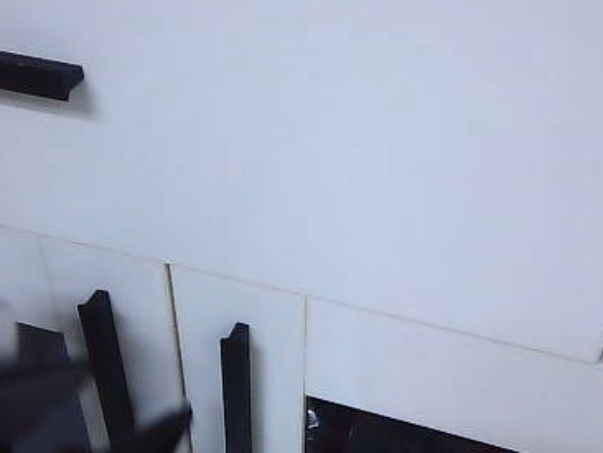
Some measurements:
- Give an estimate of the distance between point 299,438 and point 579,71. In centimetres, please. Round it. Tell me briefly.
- Point 299,438 and point 579,71 sit about 26 cm from each other.
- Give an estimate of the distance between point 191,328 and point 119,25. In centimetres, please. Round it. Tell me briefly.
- Point 191,328 and point 119,25 sit about 16 cm from each other.
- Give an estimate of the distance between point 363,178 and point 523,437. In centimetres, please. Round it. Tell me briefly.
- Point 363,178 and point 523,437 sit about 16 cm from each other.
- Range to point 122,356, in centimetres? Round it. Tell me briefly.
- In camera coordinates, point 122,356 has a depth of 42 cm.
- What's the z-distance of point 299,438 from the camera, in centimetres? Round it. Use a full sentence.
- Seen from the camera, point 299,438 lies at a depth of 42 cm.
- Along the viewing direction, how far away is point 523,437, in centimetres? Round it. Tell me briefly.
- The image puts point 523,437 at a depth of 36 cm.
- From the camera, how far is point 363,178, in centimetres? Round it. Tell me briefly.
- The depth at point 363,178 is 29 cm.
